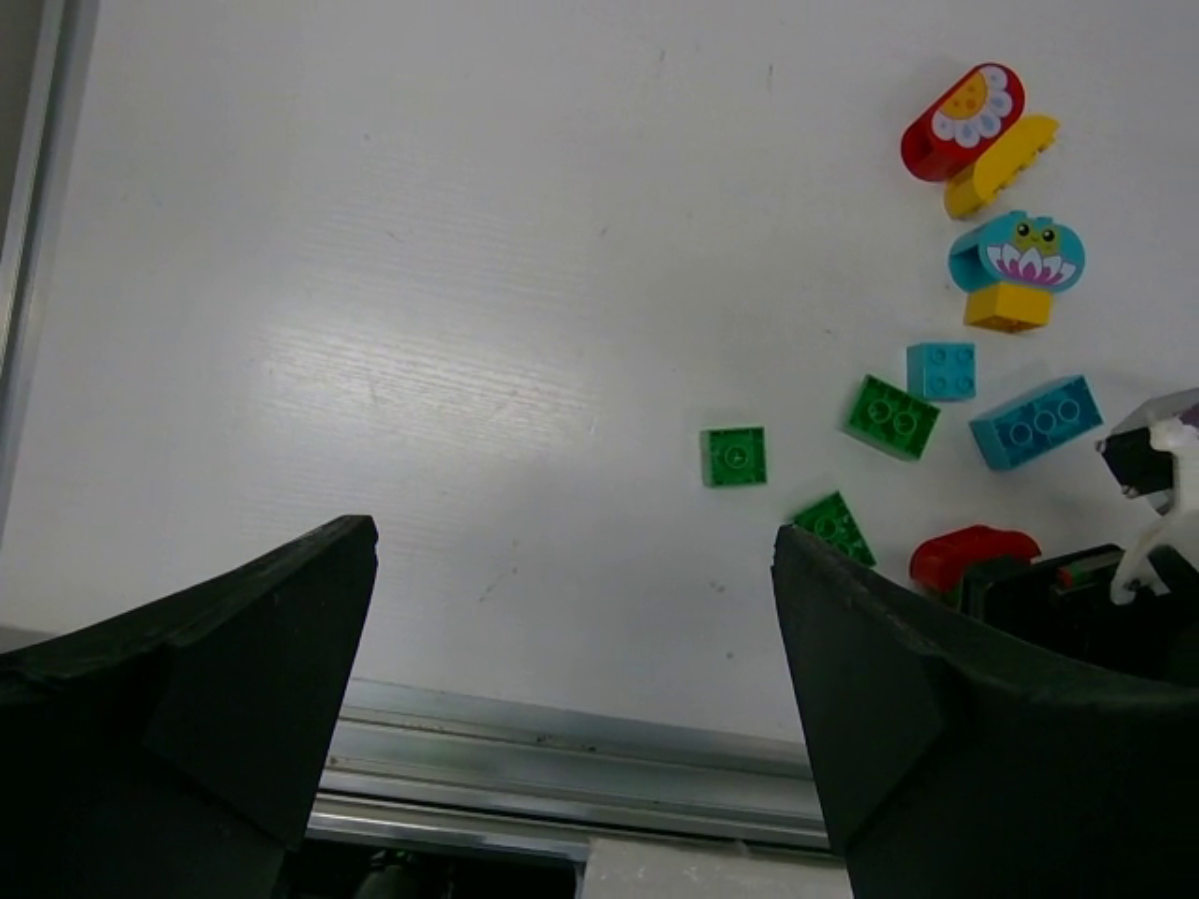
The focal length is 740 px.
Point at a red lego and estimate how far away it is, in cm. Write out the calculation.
Position in the image: (980, 107)
Endpoints: (940, 97), (986, 148)
Size in pixels = √((986 − 940)² + (148 − 97)²) = 69 px
True size ≈ 3.8 cm
Distance from the camera = focal length × true size / size in pixels = 740 × 3.8 / 69 = 40.8 cm
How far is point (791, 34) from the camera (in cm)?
42.6
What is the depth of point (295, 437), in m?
0.404
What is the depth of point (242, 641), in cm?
9.6
